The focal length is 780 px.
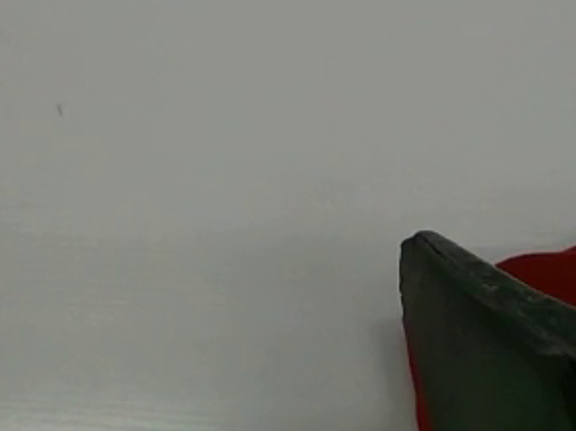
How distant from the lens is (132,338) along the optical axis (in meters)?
0.376

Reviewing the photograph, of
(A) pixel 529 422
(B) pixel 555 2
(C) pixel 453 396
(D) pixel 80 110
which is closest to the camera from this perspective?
(A) pixel 529 422

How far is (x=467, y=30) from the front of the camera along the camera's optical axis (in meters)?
0.464

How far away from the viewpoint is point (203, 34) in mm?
450

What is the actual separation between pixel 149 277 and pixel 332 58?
16.6 centimetres

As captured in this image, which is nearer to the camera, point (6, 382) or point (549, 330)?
point (549, 330)

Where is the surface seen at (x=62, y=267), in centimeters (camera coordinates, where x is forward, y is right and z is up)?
(38.8, -11.4, -2.6)

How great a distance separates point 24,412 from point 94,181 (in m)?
0.122

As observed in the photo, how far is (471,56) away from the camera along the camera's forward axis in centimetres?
45.7

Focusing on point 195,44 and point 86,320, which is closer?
point 86,320

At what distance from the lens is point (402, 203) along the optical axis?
0.416 metres

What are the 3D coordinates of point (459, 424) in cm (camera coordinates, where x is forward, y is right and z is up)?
(12.3, 2.6, -3.1)

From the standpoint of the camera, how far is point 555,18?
472 mm

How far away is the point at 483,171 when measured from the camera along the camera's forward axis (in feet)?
1.401

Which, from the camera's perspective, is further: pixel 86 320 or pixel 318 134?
pixel 318 134

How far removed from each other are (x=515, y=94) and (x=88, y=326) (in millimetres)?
267

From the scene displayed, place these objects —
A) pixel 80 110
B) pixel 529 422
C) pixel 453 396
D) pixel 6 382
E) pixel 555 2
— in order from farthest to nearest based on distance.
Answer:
pixel 555 2, pixel 80 110, pixel 6 382, pixel 453 396, pixel 529 422

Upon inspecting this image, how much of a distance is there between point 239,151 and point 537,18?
0.200 meters

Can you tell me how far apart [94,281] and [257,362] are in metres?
0.090

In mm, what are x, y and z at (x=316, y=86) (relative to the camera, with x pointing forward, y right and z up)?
(441, 16, 74)

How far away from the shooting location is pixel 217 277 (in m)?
0.392

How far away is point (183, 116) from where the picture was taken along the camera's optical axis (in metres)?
0.427

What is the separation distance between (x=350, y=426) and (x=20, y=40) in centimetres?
28.1
